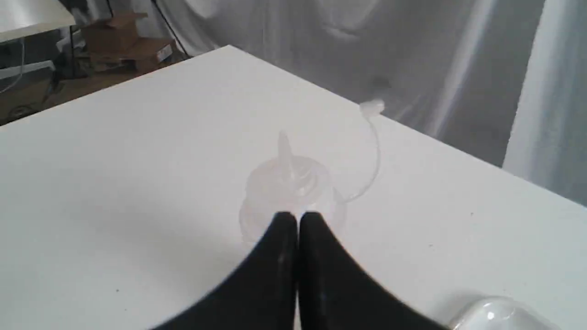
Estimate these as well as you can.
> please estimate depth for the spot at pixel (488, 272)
0.40 metres
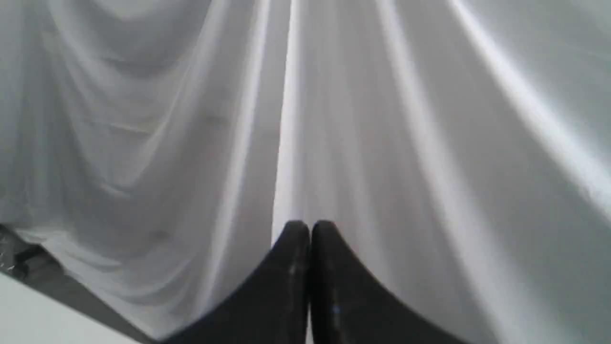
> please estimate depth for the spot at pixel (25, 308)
0.74 metres
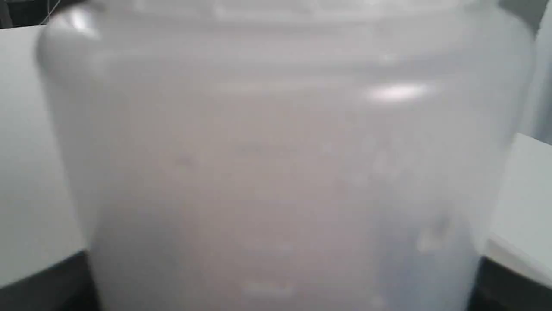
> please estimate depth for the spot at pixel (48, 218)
0.23 metres
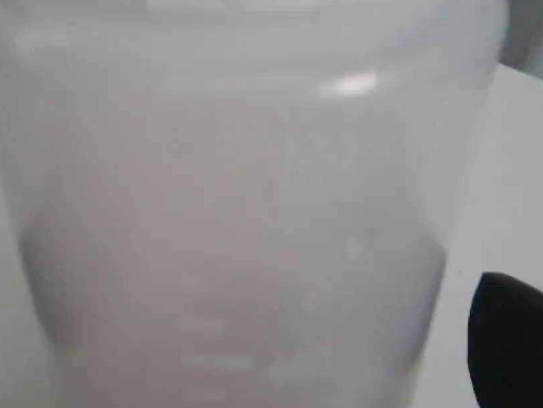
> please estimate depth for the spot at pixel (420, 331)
0.23 metres
